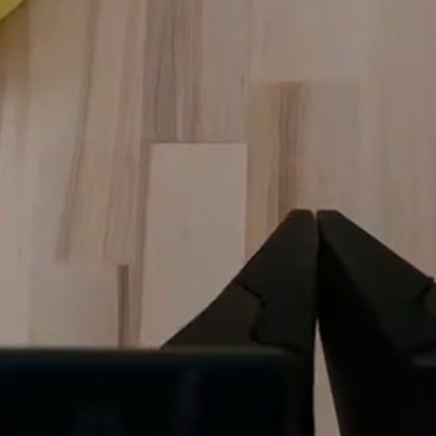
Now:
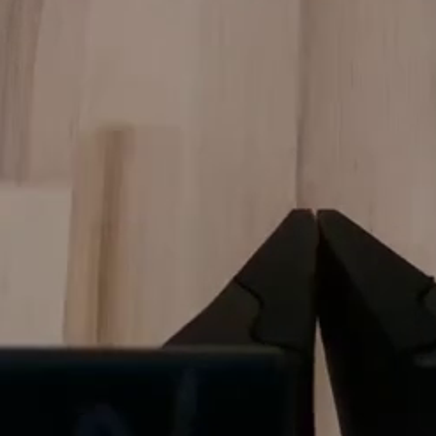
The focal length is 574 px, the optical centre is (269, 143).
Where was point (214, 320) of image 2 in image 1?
on the gripper
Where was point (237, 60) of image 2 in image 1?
[414, 8]
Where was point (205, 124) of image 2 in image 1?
[383, 76]
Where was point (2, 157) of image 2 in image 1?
[175, 116]
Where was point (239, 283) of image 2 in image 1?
on the gripper
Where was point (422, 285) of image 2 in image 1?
on the gripper
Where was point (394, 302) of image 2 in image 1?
on the gripper
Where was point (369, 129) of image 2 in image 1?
out of view
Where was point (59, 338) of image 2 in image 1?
hidden
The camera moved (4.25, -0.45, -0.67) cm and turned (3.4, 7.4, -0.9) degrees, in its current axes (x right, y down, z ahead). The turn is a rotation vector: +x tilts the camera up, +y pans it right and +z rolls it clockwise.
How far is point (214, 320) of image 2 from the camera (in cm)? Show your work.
In image 1: it moves with the camera, so can't triangulate
Depth ≈ 6.5 cm
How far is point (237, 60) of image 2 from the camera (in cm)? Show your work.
In image 1: (414, 8)
Lens distortion: small
Without the rotation = (414, 8) rotated by (-3.4, -7.4, 0.9) degrees = (338, 48)
Shift in x = 338 - 237 = 101 px
Pixels from centre = 338 - 269 = 69 px
Depth = (focal length · move right - pixels from centre · move ahead) / shift = (574 · 4.25 - 69 · (-0.67)) / 101 = (2439.5 - (-46.23)) / 101 = 2485.73 / 101 = 24.6 cm
